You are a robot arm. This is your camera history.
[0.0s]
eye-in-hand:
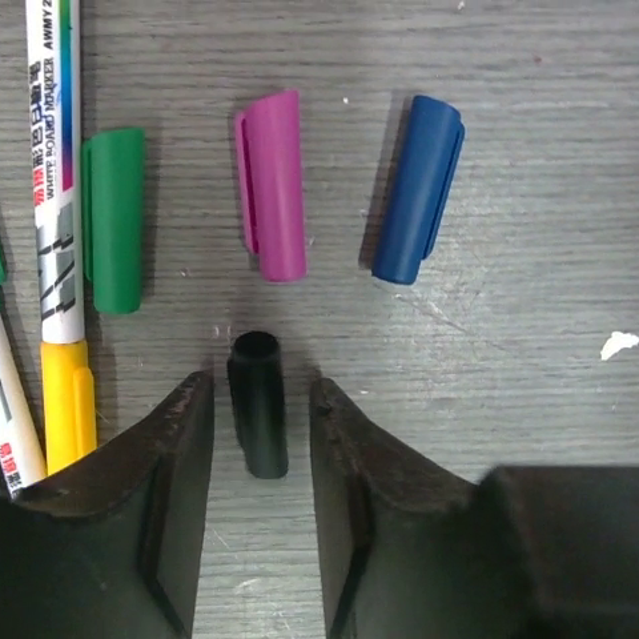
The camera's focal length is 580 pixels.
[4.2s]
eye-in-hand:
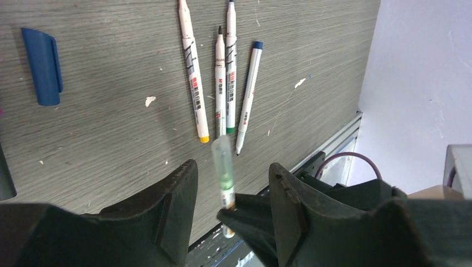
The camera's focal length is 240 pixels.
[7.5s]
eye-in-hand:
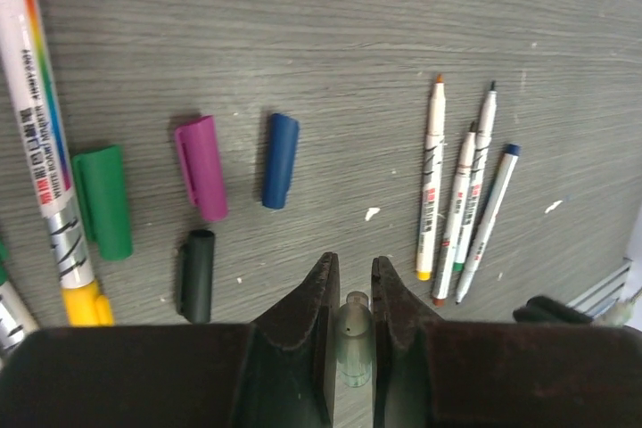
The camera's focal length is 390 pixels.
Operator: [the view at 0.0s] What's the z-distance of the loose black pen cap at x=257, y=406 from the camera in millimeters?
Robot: 142
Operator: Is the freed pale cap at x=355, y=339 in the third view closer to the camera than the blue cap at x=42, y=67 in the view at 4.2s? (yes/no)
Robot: yes
